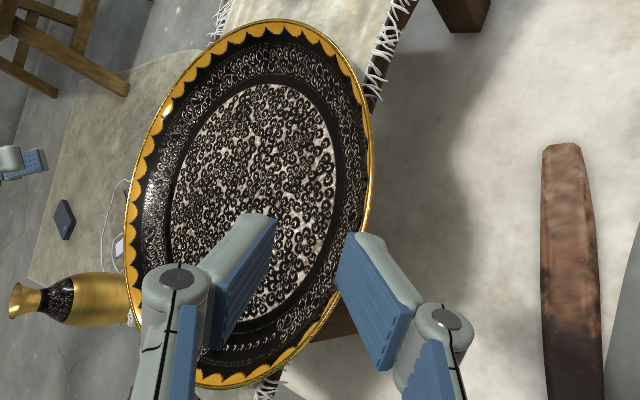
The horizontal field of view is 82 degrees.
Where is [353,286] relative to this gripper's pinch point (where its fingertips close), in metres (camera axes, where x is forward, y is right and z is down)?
(-0.003, 0.016, 0.006)

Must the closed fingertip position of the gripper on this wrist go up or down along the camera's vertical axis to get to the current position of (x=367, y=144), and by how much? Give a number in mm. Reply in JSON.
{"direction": "up", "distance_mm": 59}

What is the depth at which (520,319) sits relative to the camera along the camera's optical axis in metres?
0.36

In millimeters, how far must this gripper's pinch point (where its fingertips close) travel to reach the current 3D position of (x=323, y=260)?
143

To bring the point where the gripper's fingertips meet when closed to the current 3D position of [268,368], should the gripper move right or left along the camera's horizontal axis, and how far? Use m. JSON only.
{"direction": "left", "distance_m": 0.031}

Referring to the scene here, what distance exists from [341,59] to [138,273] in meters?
0.30

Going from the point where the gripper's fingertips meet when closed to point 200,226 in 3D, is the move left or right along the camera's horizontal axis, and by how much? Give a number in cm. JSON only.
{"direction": "left", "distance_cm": 11.5}

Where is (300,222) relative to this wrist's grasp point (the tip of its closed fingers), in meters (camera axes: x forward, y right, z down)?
(0.162, -0.011, -0.005)

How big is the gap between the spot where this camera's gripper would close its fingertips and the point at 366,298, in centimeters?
2.4

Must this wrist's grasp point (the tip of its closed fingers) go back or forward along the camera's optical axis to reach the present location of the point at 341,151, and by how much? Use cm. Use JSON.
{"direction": "forward", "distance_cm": 15.0}

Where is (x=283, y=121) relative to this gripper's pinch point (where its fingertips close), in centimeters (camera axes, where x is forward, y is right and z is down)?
(19.6, -2.8, -9.2)

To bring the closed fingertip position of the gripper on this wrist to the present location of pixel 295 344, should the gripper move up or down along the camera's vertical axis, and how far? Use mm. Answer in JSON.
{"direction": "down", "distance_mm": 73}

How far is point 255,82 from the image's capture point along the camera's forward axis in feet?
1.17

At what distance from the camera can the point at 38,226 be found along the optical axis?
4.089 feet

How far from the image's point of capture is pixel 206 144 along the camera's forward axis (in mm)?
387

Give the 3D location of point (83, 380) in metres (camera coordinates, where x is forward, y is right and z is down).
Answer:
(0.863, -0.558, 0.426)

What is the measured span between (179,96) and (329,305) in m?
0.30

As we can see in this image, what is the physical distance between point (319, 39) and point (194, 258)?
0.23m

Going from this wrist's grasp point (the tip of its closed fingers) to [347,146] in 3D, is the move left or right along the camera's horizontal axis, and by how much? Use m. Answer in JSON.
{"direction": "right", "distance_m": 0.025}

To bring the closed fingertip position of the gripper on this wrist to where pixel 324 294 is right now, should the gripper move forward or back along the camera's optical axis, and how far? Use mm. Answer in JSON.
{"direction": "forward", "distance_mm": 123}
